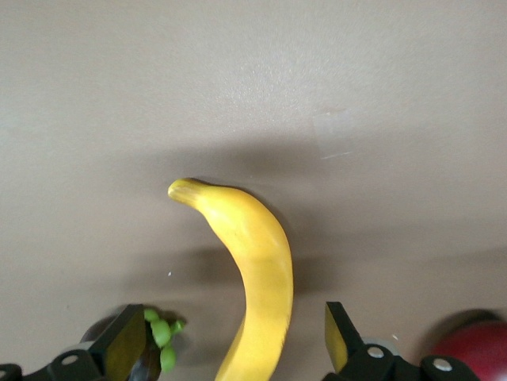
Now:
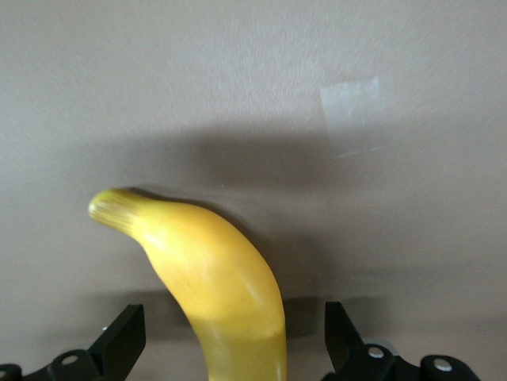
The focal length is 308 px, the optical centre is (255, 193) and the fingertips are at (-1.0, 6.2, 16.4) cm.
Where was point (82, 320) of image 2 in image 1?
[154, 269]
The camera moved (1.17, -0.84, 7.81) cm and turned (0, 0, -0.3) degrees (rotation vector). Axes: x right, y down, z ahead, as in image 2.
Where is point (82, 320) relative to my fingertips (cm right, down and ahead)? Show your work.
In image 1: (154, 269)
Lens distortion: small
Corrected for the turn = (154, 269) rotated by (0, 0, 0.3) degrees = (154, 268)
Disparity in x = 154 - 82 = 72 px
Pixels from centre = 154 - 255 = -101 px
Depth = (focal length * move right - pixels from centre * move ahead) / disparity = (308 * 1.17 - (-101) * 7.81) / 72 = (360.36 - (-788.81)) / 72 = 1149.17 / 72 = 16.0 cm
Right of the camera = (x - centre x) * depth / focal length = (82 - 255) * 16.0 / 308 = -9.0 cm
Down from the camera = (y - centre y) * depth / focal length = (320 - 193) * 16.0 / 308 = 6.6 cm
Offset = (right, down, depth) - fingertips = (-9.0, 6.6, 16.0) - (-1.0, 6.2, 16.4) = (-8.0, 0.4, -0.4) cm
Between the fingers? no
